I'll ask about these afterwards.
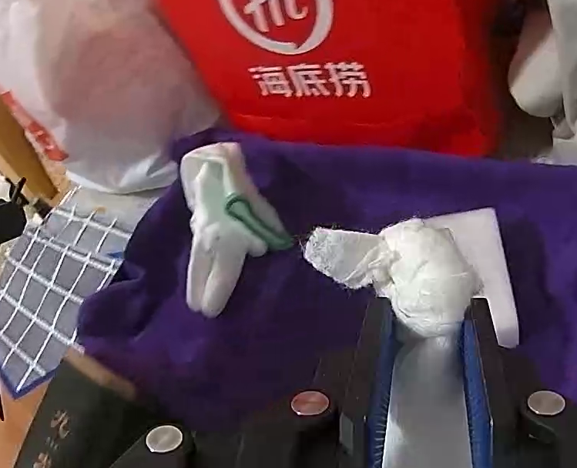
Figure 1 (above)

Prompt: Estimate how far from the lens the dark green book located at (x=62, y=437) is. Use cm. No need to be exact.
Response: Roughly 25cm.

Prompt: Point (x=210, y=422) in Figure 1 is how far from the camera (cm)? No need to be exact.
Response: Roughly 27cm.

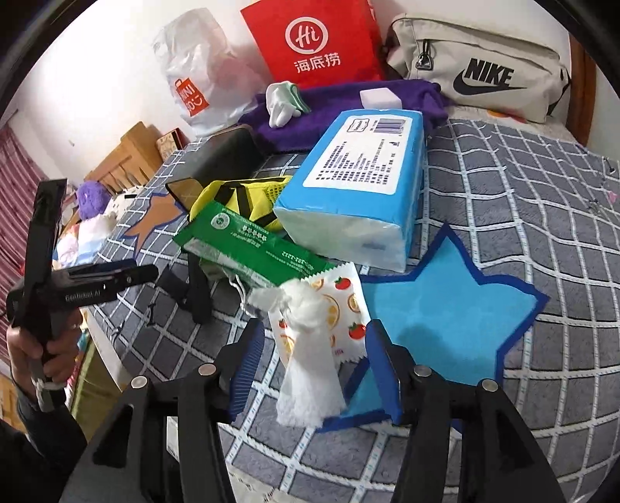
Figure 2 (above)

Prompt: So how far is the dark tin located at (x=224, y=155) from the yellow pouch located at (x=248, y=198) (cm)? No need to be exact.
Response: Roughly 9cm.

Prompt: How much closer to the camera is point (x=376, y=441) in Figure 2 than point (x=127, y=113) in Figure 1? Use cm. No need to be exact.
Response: 29cm.

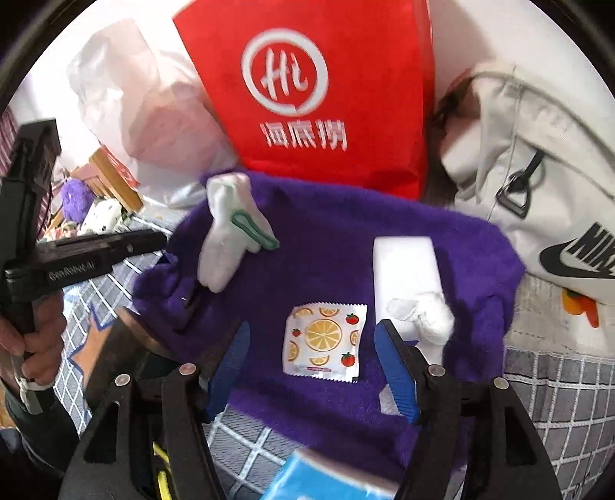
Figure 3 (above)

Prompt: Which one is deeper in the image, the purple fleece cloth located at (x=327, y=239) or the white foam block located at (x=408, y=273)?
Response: The purple fleece cloth.

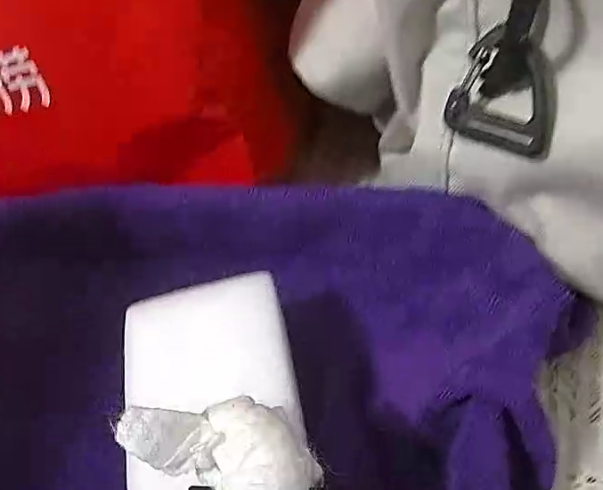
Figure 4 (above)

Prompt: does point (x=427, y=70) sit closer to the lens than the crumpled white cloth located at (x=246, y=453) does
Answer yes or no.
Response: No.

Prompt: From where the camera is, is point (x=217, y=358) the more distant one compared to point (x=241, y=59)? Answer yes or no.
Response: No.

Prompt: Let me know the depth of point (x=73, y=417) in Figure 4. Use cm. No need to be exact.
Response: Roughly 18cm.

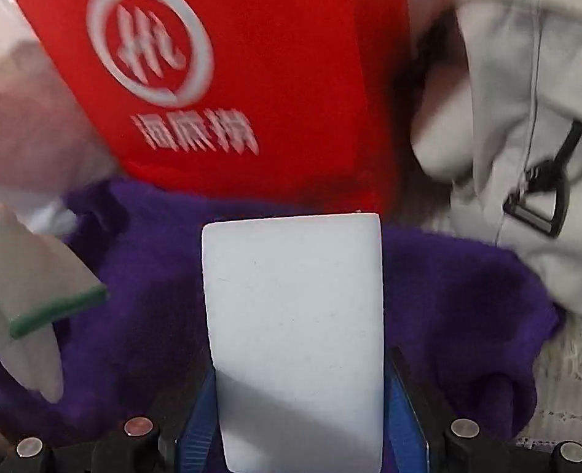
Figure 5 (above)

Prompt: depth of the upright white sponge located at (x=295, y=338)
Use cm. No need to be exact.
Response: Roughly 10cm.

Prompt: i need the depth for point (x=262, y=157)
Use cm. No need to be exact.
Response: Roughly 22cm.

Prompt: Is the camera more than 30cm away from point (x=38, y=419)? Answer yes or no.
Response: No.

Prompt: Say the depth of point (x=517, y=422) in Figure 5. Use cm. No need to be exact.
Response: Roughly 14cm.

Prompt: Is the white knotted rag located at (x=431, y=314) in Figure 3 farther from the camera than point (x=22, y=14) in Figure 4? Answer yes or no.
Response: No.

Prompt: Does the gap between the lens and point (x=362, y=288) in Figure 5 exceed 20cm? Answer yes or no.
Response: No.

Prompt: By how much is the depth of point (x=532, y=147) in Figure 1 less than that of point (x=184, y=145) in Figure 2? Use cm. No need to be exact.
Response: 49cm.

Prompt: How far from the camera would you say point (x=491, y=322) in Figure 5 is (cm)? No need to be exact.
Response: Roughly 17cm.

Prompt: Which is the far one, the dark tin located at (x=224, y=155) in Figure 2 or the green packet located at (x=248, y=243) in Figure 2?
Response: The dark tin.

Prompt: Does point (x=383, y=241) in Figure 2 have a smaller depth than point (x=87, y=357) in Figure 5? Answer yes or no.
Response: Yes.

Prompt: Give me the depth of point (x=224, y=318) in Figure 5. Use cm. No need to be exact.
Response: Roughly 11cm.

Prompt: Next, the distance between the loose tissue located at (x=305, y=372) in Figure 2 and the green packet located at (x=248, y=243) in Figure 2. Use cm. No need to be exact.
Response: Roughly 11cm.

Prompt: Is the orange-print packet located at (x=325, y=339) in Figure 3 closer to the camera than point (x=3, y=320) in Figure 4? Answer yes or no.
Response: Yes.

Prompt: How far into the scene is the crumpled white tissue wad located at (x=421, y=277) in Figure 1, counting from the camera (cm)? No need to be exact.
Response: Roughly 12cm.

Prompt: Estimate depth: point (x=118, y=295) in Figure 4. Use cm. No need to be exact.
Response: Roughly 21cm.

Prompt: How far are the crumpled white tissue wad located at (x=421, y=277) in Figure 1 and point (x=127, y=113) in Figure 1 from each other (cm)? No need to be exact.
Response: Roughly 34cm.

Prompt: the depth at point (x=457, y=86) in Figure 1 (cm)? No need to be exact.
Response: Roughly 26cm.

